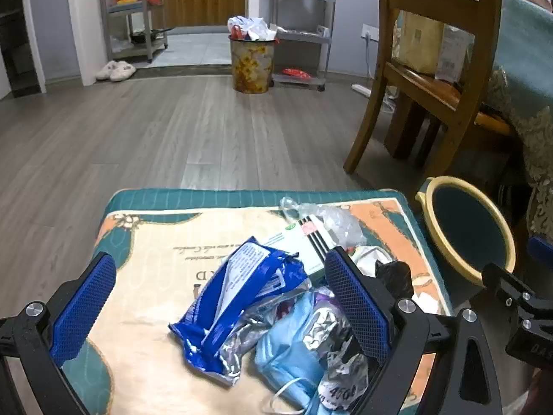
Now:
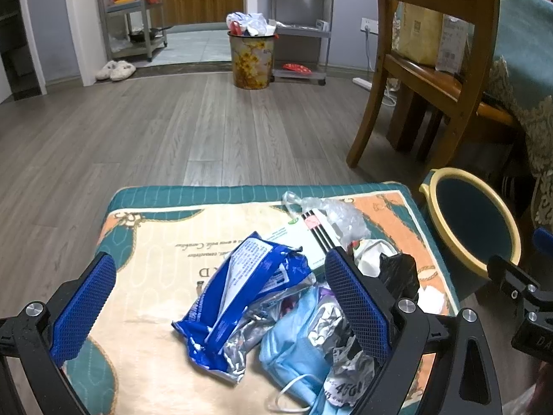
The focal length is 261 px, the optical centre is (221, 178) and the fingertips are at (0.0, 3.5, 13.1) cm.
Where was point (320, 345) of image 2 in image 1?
[314, 349]
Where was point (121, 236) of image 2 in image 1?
[120, 237]
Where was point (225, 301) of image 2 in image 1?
[222, 304]
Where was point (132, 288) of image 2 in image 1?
[129, 290]
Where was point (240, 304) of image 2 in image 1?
[237, 307]
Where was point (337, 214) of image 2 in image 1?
[333, 221]
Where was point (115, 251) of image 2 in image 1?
[113, 252]
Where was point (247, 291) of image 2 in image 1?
[244, 295]
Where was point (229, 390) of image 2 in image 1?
[224, 392]
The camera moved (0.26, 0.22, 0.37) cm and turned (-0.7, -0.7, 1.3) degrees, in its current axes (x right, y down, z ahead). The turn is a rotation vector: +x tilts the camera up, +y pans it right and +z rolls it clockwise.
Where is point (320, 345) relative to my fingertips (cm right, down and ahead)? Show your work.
Match in image 1: (314, 349)
Lens distortion: too large to triangulate
Depth ≈ 20.4 cm
Right of the camera ≈ 9.7 cm
Down from the camera ≈ 16.3 cm
Offset = (right, down, depth) − fingertips = (9.7, 16.3, 20.4) − (0.0, 3.5, 13.1) = (9.7, 12.8, 7.3) cm
Between the fingers? no
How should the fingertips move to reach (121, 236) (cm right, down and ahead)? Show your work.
Match in image 1: (120, 237)
Lens distortion: small
With the camera's turn undone = (120, 237) rotated by (0.7, 0.7, -1.3) degrees = (125, 236)
Shift in x = 125 − 121 = 4 px, too small to triangulate
Depth ≈ 34.1 cm
Right of the camera ≈ -13.9 cm
Down from the camera ≈ 8.0 cm
Offset = (right, down, depth) − fingertips = (-13.9, 8.0, 34.1) − (0.0, 3.5, 13.1) = (-13.9, 4.5, 21.0) cm
Between the fingers? no
